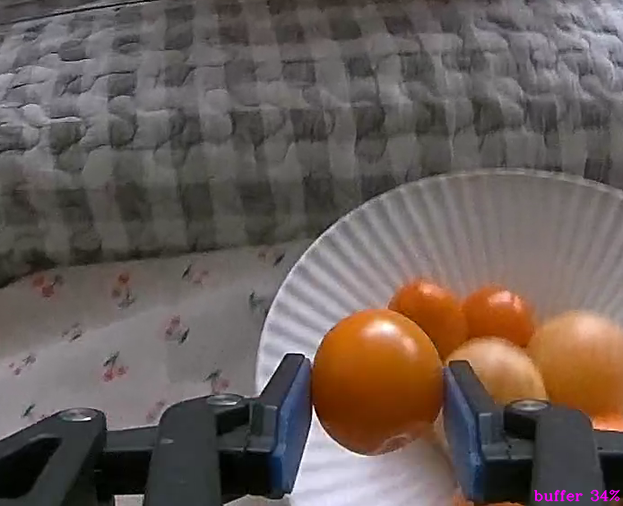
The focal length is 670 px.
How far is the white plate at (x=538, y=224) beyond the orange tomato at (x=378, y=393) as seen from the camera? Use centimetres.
The white plate at (x=538, y=224) is 15.1 centimetres farther back.
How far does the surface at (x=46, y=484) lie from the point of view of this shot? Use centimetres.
Estimated at 7.8 centimetres.
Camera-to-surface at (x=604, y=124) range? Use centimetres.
Roughly 33.1 centimetres.
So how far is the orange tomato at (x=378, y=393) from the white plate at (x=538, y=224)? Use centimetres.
That's roughly 18.2 centimetres.
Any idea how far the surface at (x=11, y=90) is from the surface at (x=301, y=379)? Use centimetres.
Somewhere around 27.5 centimetres.
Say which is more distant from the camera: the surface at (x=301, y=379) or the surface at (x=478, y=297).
Farther: the surface at (x=478, y=297)
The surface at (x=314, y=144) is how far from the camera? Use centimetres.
32.4 centimetres.
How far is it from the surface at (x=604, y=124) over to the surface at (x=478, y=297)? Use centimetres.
Somewhere around 14.0 centimetres.
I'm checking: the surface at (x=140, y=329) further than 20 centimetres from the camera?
Yes.
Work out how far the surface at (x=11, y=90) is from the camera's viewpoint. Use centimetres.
Maybe 33.1 centimetres.
